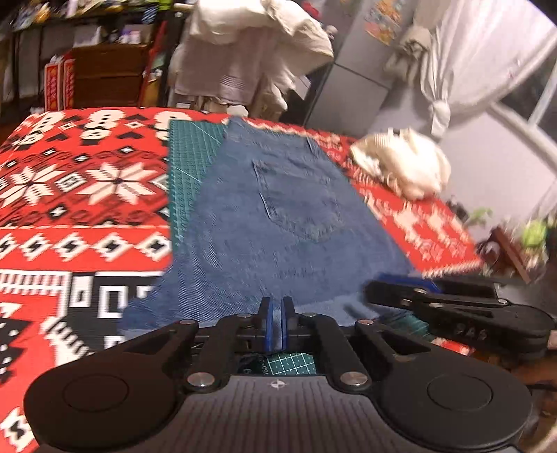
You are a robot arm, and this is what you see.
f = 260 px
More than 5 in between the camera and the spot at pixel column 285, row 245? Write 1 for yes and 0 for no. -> 1
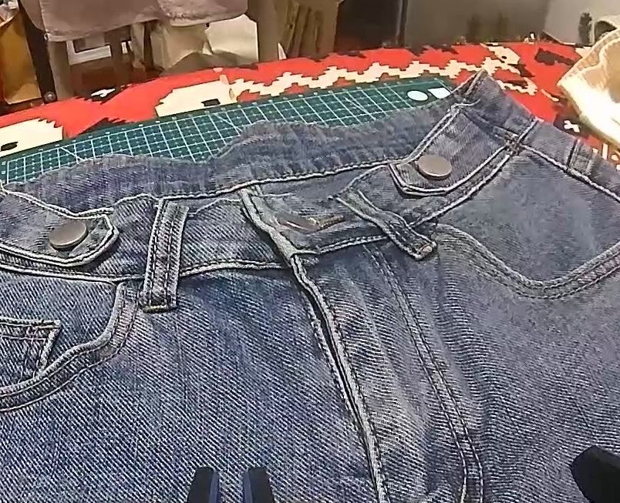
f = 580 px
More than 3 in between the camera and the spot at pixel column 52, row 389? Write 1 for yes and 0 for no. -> 1
